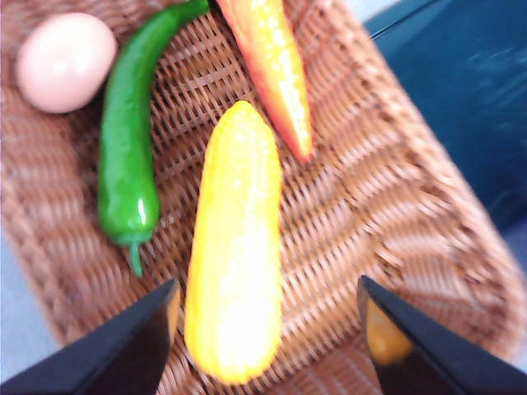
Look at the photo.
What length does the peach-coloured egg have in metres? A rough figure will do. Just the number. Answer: 0.06
